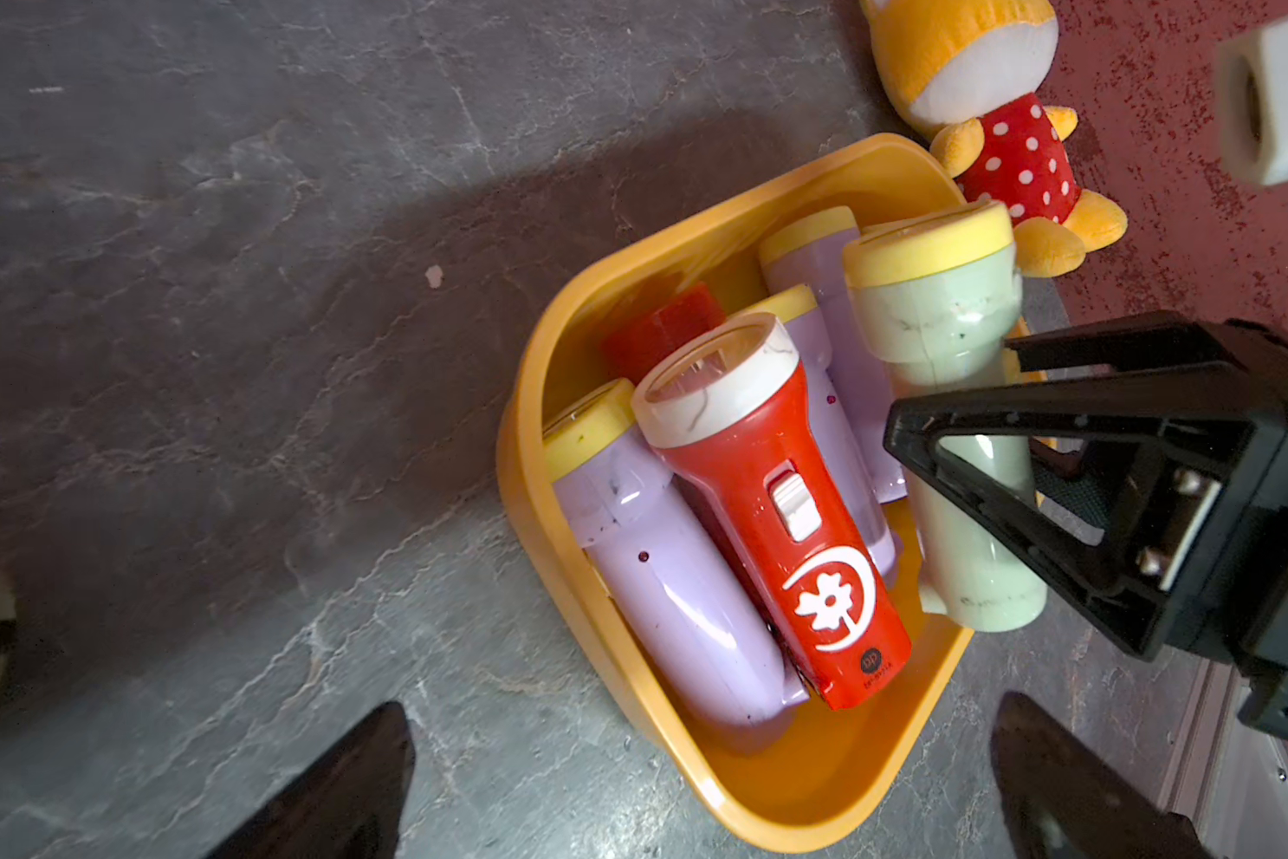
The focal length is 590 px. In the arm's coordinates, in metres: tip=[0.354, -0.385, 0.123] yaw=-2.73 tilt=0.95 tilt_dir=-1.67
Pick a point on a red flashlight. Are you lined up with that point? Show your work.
Red flashlight: at (722, 397)
Going straight down, the gripper lands at: (506, 669)
Gap right in the image ≈ 0.024 m
Gap up in the image ≈ 0.064 m
Image right, in the arm's axes = (cos(yaw), sin(yaw)) = (cos(-2.73), sin(-2.73)) = (-0.916, -0.400)
Image up, in the arm's axes = (-sin(yaw), cos(yaw)) = (0.400, -0.916)
Move = gap right × image right + gap up × image up = 0.024 × (-0.916, -0.400) + 0.064 × (0.400, -0.916) = (0.004, -0.068) m
New position = tip + move = (0.354, -0.385) + (0.004, -0.068) = (0.358, -0.453) m
Distance to move = √(0.004² + (-0.068)²) = 0.068 m
Lined up (within 0.02 m)? 0.068 ≥ 0.02, so no
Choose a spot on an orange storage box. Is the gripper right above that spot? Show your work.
Orange storage box: at (826, 758)
Going straight down, the gripper lands at: (506, 669)
Gap right in the image ≈ 0.089 m
Gap up in the image ≈ -0.026 m
Image right, in the arm's axes = (cos(yaw), sin(yaw)) = (cos(-2.73), sin(-2.73)) = (-0.916, -0.400)
Image up, in the arm's axes = (-sin(yaw), cos(yaw)) = (0.400, -0.916)
Move = gap right × image right + gap up × image up = 0.089 × (-0.916, -0.400) + (-0.026) × (0.400, -0.916) = (-0.092, -0.012) m
New position = tip + move = (0.354, -0.385) + (-0.092, -0.012) = (0.262, -0.397) m
Distance to move = √((-0.092)² + (-0.012)²) = 0.093 m
Lined up (within 0.02 m)? 0.093 ≥ 0.02, so no
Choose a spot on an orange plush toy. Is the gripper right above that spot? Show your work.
Orange plush toy: at (960, 15)
Going straight down, the gripper lands at: (506, 669)
Gap right in the image ≈ 0.193 m
Gap up in the image ≈ 0.301 m
Image right, in the arm's axes = (cos(yaw), sin(yaw)) = (cos(-2.73), sin(-2.73)) = (-0.916, -0.400)
Image up, in the arm's axes = (-sin(yaw), cos(yaw)) = (0.400, -0.916)
Move = gap right × image right + gap up × image up = 0.193 × (-0.916, -0.400) + 0.301 × (0.400, -0.916) = (-0.056, -0.353) m
New position = tip + move = (0.354, -0.385) + (-0.056, -0.353) = (0.298, -0.738) m
Distance to move = √((-0.056)² + (-0.353)²) = 0.357 m
Lined up (within 0.02 m)? 0.357 ≥ 0.02, so no
